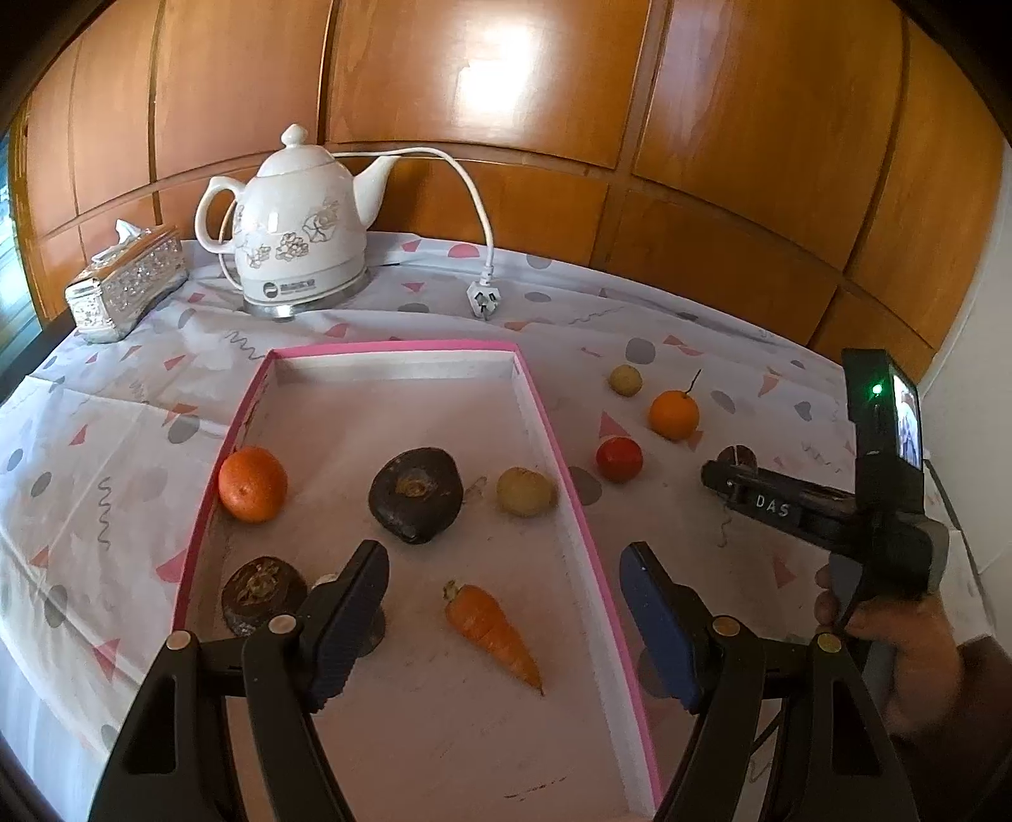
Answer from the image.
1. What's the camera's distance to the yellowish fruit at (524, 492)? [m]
Roughly 0.195 metres from the viewpoint.
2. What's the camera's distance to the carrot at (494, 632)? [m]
Roughly 0.147 metres from the viewpoint.
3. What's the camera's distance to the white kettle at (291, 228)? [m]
Roughly 0.279 metres from the viewpoint.
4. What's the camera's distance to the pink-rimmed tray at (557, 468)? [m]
Roughly 0.203 metres from the viewpoint.
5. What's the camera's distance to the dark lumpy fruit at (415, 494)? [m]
Roughly 0.178 metres from the viewpoint.
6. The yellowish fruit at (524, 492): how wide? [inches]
I'd estimate 1.3 inches.
